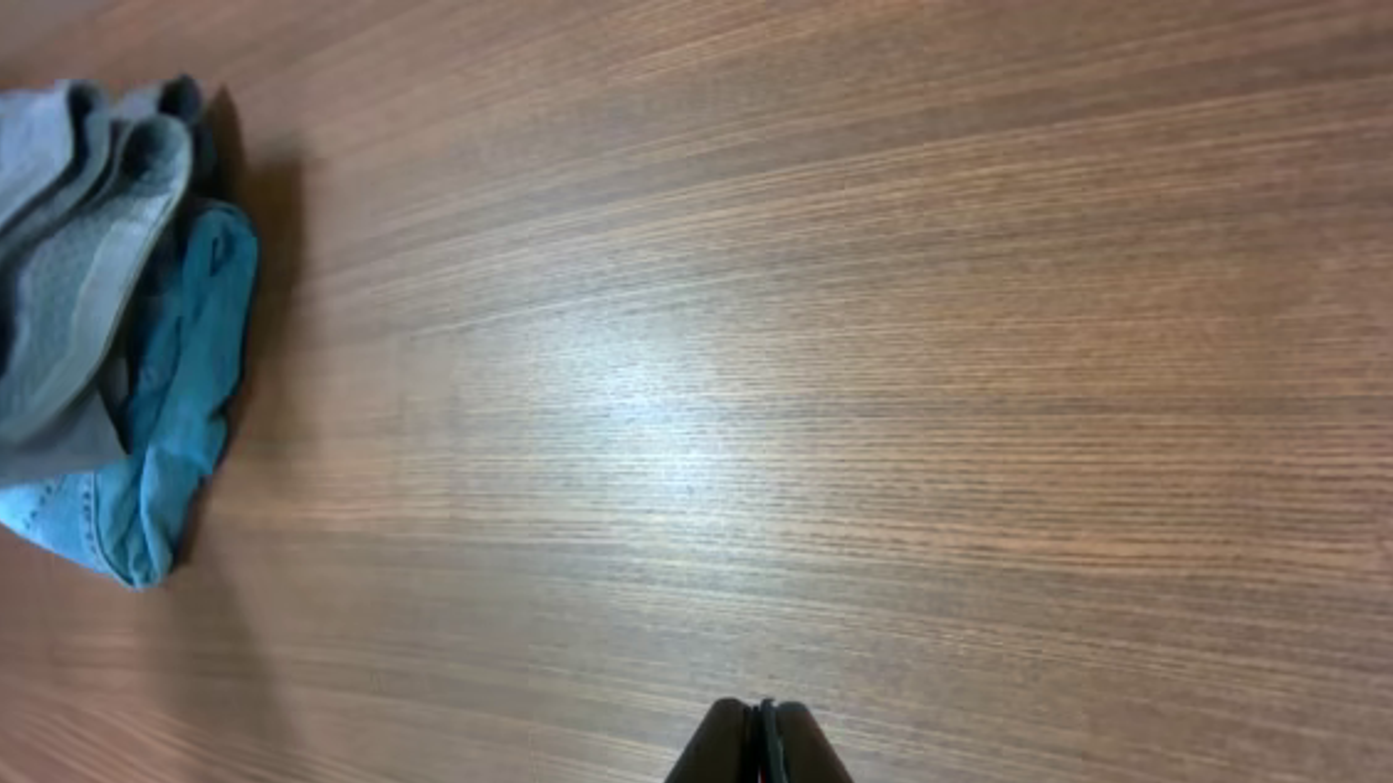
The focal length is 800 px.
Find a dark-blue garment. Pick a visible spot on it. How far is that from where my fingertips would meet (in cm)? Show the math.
Where the fingertips would meet: at (756, 736), depth ≈ 9.5 cm
Dark-blue garment: at (104, 515), depth ≈ 45.6 cm
Forward = object depth - fingertip depth = 45.6 - 9.5 = 36.1 cm
Right of the fingertips ≈ -37.5 cm
Down from the fingertips ≈ 0.7 cm
Distance = sqrt(forward^2 + right^2 + down^2) = sqrt(36.1^2 + (-37.5)^2 + 0.7^2) = 52.1 cm
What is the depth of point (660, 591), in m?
0.33
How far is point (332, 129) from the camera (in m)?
0.45
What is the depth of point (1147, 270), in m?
0.26
